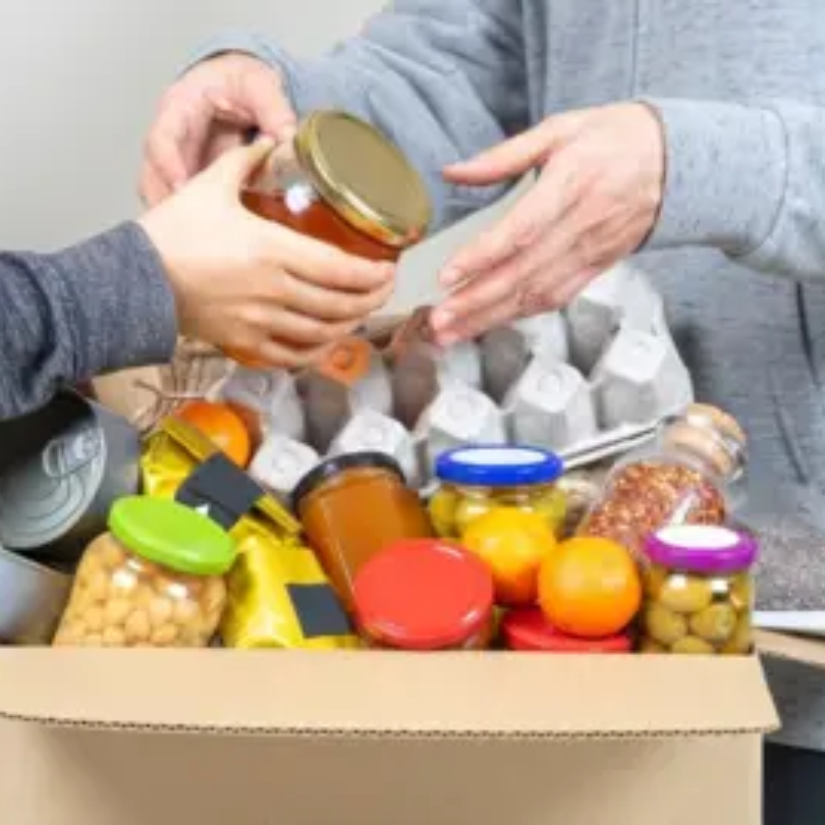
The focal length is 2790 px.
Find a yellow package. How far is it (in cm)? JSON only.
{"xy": [261, 563], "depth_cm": 143.0}
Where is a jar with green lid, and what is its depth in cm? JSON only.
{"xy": [151, 579], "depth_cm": 138.1}
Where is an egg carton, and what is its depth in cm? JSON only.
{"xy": [475, 386], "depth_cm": 163.8}
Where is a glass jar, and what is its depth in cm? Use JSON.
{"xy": [340, 190], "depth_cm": 142.7}
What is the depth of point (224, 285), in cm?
145.9
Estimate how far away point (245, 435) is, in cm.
158.7
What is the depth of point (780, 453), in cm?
165.6
